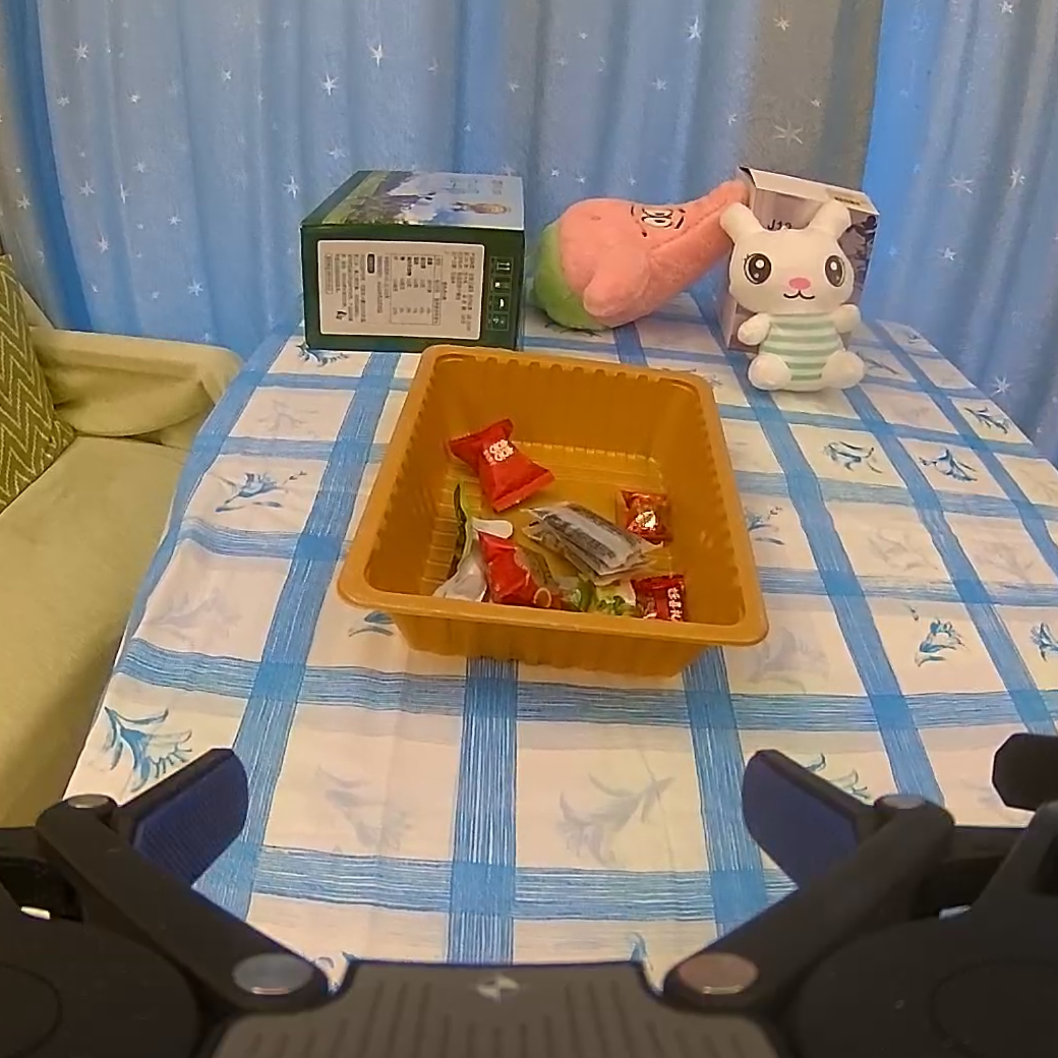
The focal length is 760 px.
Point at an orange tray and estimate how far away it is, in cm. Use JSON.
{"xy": [608, 426], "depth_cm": 56.6}
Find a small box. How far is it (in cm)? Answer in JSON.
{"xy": [411, 261], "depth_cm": 64.0}
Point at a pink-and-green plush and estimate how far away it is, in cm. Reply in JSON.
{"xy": [614, 256], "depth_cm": 69.0}
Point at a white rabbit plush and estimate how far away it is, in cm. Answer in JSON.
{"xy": [796, 280], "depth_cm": 62.5}
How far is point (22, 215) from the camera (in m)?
1.08
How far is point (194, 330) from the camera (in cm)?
123.0
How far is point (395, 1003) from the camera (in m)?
0.06
